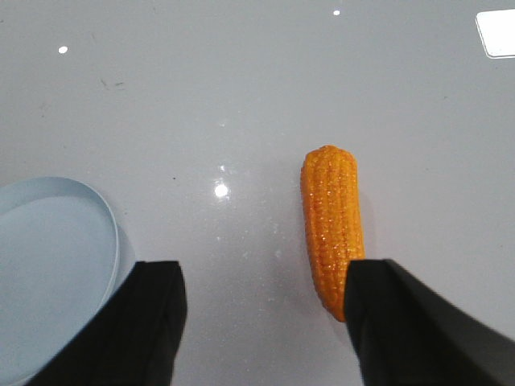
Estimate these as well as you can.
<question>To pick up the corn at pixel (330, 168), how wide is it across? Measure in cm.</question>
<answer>About 4.0 centimetres</answer>
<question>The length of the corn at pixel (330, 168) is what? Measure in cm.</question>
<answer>About 13.5 centimetres</answer>
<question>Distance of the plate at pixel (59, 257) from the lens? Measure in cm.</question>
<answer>About 35.5 centimetres</answer>
